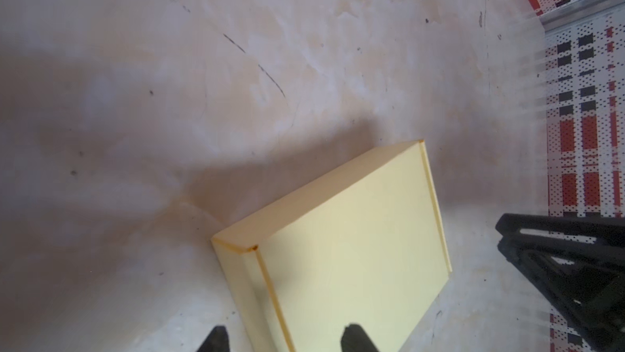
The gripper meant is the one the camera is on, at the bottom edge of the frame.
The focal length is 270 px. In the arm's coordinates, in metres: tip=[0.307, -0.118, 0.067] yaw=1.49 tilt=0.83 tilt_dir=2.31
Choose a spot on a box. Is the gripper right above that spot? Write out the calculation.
Box: at (337, 257)
Spot straight below the gripper: (247, 317)
Error right in the image: about 0.044 m
Error up in the image: about 0.022 m
Image right, in the arm's axes = (cos(yaw), sin(yaw)) = (cos(1.49), sin(1.49)) = (0.081, 0.997)
Image up, in the arm's axes = (-sin(yaw), cos(yaw)) = (-0.997, 0.081)
Move = error right * image right + error up * image up = 0.044 * (0.081, 0.997) + 0.022 * (-0.997, 0.081) = (-0.018, 0.046) m
New position = tip + move = (0.307, -0.118) + (-0.018, 0.046) = (0.289, -0.072) m
Length of the move = sqrt((-0.018)^2 + 0.046^2) = 0.049 m
Lined up (within 0.02 m)? 0.049 >= 0.02, so no
